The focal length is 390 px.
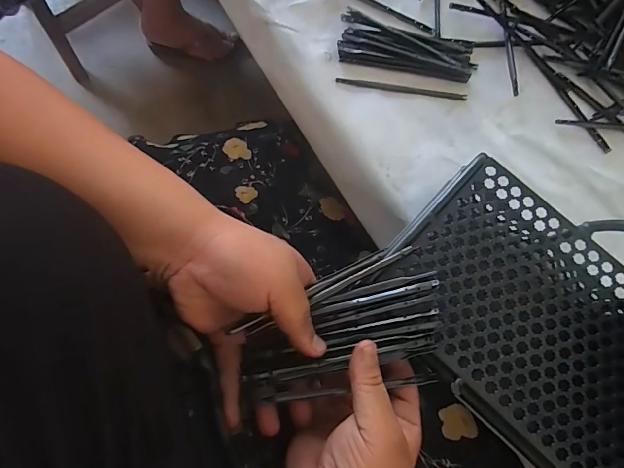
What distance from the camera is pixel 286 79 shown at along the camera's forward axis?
0.427 meters

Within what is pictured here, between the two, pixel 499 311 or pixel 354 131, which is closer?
pixel 499 311

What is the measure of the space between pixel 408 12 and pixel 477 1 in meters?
0.070

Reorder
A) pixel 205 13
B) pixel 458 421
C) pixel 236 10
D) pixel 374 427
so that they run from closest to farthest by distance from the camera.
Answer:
pixel 374 427 < pixel 458 421 < pixel 236 10 < pixel 205 13

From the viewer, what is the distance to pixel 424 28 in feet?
1.385

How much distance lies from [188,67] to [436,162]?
2.708 feet

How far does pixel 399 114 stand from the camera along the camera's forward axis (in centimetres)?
39.8

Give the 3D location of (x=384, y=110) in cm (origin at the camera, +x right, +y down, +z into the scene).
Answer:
(7.4, -12.6, 40.1)

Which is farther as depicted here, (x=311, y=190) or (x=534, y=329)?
(x=311, y=190)

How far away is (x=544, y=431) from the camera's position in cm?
26.0

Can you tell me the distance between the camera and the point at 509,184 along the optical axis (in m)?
0.300

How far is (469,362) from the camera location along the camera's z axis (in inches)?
10.55

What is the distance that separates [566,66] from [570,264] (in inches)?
9.44

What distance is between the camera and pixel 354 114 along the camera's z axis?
0.399 meters

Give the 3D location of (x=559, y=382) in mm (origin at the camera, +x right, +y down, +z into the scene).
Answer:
(168, 100, 266)

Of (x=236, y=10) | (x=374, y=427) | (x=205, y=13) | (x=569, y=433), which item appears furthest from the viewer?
(x=205, y=13)

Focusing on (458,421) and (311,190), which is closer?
(458,421)

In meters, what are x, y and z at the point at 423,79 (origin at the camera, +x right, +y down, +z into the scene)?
(0.115, -0.159, 0.405)

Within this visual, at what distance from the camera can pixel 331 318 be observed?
27.4 cm

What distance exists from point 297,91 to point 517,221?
255mm

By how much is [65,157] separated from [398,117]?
295 millimetres

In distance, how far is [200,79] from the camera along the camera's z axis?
100.0 cm

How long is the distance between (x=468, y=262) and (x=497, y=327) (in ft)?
0.158
